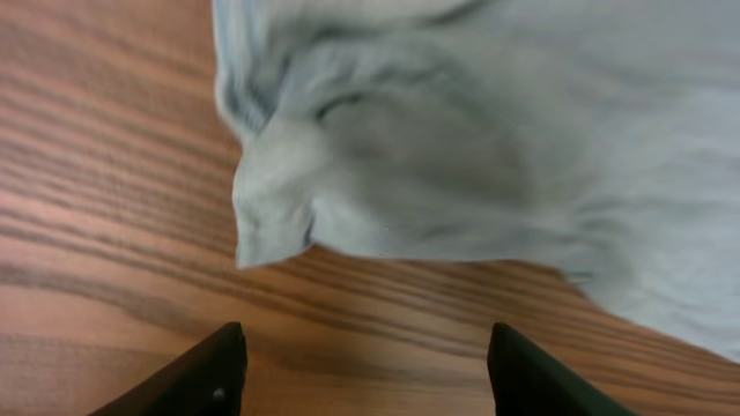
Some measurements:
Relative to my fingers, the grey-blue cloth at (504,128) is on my right.
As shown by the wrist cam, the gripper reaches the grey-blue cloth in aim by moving up.
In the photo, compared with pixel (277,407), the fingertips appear higher.
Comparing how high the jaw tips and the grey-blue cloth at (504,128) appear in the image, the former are lower.
